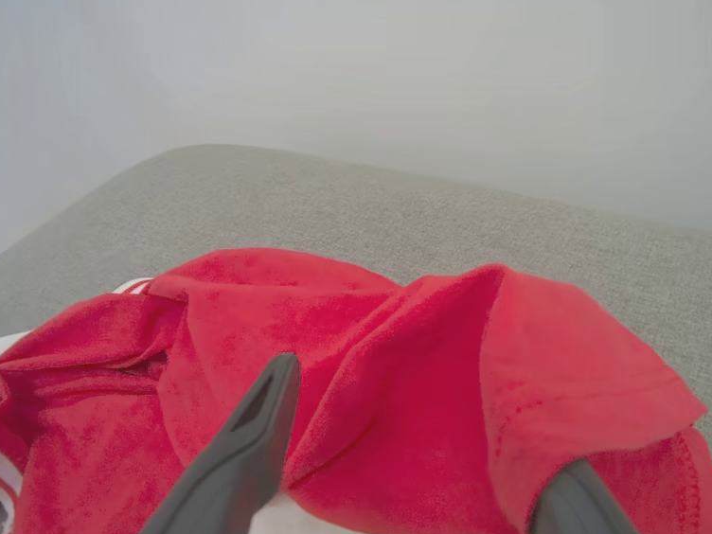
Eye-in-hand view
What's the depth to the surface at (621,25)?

approximately 36.7 centimetres

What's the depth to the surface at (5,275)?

approximately 41.6 centimetres

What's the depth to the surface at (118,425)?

approximately 23.0 centimetres

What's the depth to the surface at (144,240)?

approximately 40.1 centimetres

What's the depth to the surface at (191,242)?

approximately 38.0 centimetres

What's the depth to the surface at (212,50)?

approximately 66.9 centimetres

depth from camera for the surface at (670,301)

approximately 24.7 centimetres

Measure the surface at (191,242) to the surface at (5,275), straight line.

approximately 17.8 centimetres

